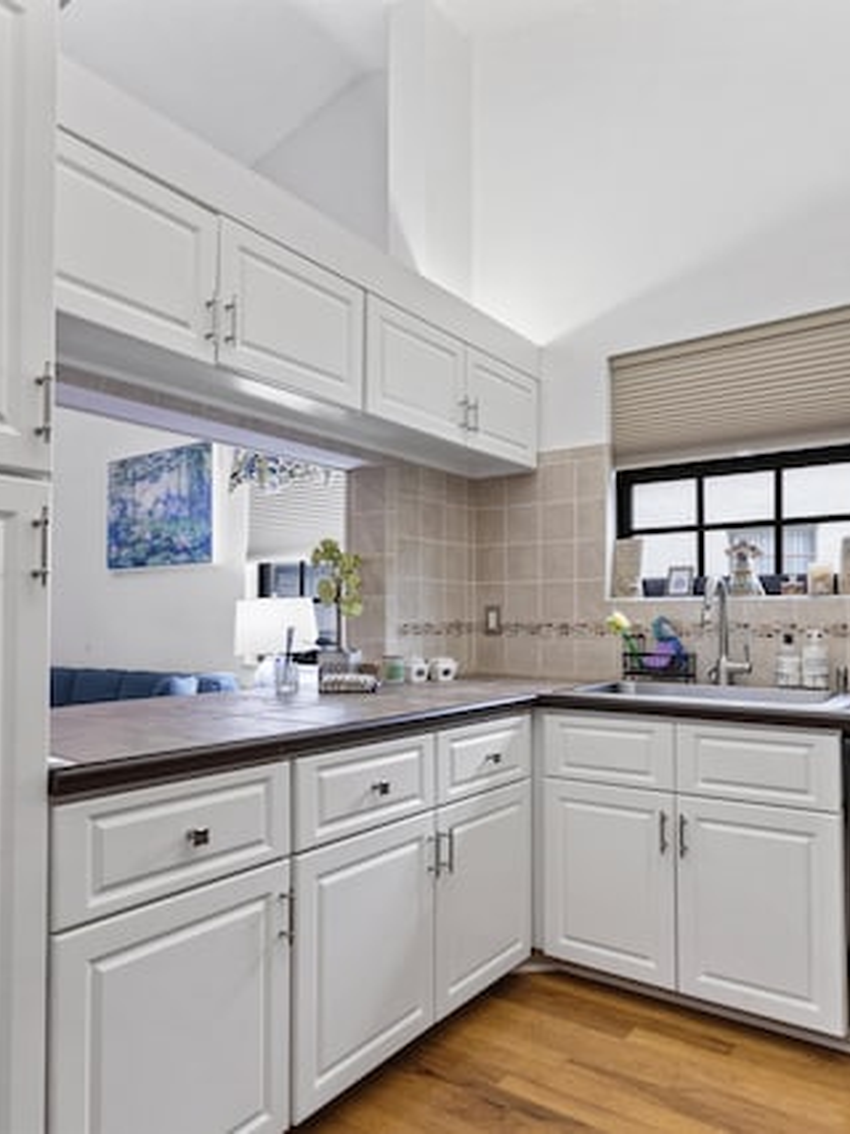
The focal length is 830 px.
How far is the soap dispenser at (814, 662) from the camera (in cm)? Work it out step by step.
Opposite edges: (814, 628), (814, 689)
True size ≈ 19.5 cm
Size in the image = 689 − 628 = 61 px
Depth = focal length × true size ÷ size in the image = 830 × 19.5 ÷ 61 = 265.3 cm
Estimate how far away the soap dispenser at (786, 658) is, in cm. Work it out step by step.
Opposite edges: (788, 630), (788, 687)
True size ≈ 18.9 cm
Size in the image = 687 − 630 = 57 px
Depth = focal length × true size ÷ size in the image = 830 × 18.9 ÷ 57 = 275.2 cm
